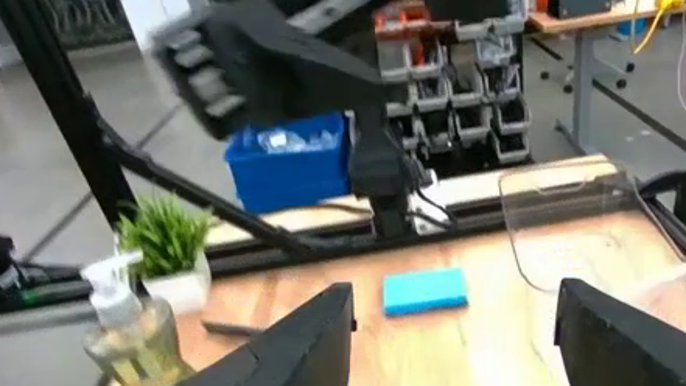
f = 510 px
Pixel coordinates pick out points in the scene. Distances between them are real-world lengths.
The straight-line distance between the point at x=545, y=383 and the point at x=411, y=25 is 193 centimeters.
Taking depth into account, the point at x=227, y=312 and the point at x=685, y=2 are 222 centimeters apart.
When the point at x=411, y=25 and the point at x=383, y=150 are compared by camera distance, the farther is the point at x=411, y=25.
